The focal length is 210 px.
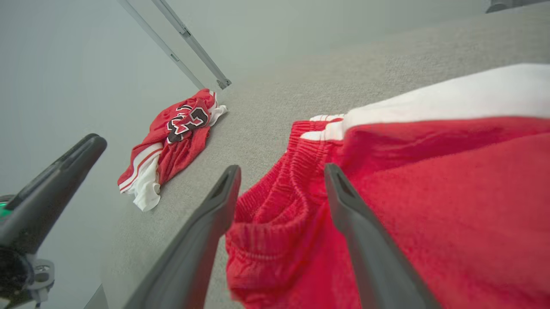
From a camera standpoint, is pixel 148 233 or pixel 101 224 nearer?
pixel 148 233

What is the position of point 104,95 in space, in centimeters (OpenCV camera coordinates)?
(-61.0, -20.9, 74.0)

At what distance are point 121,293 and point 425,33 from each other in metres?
0.473

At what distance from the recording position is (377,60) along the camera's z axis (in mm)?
239

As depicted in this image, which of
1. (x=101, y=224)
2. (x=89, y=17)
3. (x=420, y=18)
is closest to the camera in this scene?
(x=420, y=18)

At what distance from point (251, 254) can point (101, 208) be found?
93.1 cm

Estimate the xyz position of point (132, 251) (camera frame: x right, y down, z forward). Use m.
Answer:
(-0.192, 0.132, 0.280)

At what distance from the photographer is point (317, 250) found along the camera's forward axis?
0.122 m

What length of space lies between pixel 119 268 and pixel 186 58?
904 millimetres

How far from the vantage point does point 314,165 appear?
0.134 m

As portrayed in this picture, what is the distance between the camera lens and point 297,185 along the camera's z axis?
0.132m

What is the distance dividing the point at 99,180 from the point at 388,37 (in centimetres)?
96.3

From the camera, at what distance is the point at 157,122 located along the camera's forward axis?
0.370 meters

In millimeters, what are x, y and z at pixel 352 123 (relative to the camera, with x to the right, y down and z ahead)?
(42, -16, 114)

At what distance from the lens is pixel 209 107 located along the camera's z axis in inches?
14.83

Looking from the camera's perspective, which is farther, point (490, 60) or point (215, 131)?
point (215, 131)

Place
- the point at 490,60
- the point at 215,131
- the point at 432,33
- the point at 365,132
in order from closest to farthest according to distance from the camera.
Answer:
the point at 365,132 < the point at 490,60 < the point at 432,33 < the point at 215,131

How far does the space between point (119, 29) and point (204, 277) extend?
1.001 meters

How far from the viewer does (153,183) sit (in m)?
0.317

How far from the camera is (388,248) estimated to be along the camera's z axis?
0.063m

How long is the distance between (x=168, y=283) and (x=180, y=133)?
29.5 centimetres

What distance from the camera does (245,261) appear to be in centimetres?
11.0

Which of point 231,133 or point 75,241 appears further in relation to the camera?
point 75,241
